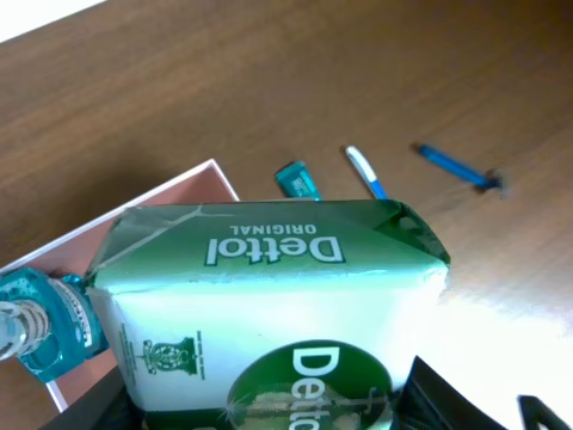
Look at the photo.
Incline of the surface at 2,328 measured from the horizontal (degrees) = 1
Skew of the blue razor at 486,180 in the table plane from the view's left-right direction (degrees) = 16
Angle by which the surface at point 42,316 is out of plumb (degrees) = 0
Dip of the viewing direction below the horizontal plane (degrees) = 74
